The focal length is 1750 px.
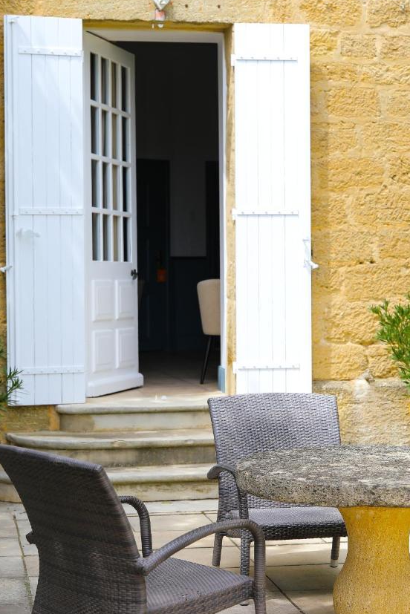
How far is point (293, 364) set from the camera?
1050 cm

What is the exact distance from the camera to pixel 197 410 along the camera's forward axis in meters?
10.4

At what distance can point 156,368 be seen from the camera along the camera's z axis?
47.6ft

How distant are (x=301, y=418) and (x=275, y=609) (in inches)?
39.4

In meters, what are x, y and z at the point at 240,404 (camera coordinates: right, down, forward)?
(0.14, 0.38, 6.86)

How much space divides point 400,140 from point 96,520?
715 centimetres

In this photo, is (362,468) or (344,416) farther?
(344,416)

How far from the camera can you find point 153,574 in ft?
16.1

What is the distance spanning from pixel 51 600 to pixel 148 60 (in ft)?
44.4

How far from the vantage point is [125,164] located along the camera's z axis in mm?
11569

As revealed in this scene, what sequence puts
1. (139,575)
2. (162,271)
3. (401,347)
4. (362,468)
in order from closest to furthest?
(139,575) < (362,468) < (401,347) < (162,271)

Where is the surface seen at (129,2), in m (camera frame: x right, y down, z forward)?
(-0.45, -1.82, 10.45)

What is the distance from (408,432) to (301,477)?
6052 mm

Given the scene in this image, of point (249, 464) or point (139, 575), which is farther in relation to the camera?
point (249, 464)

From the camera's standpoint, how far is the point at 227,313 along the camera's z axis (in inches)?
429

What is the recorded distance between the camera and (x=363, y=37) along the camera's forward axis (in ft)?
35.7

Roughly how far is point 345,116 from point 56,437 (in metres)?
2.73

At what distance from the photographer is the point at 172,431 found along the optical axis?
1027 cm

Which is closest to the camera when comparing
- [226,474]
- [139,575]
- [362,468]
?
[139,575]

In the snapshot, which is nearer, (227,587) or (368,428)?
(227,587)

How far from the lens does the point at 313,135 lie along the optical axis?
10.8 m

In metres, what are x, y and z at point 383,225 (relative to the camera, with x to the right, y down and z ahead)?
(1.12, -0.51, 10.95)

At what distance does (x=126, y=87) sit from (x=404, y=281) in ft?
7.47
